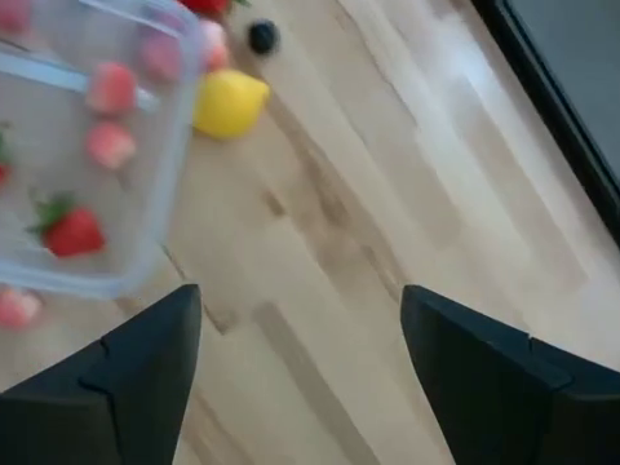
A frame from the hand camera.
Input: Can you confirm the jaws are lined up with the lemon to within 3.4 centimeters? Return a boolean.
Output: false
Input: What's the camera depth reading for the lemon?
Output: ~27.4 centimeters
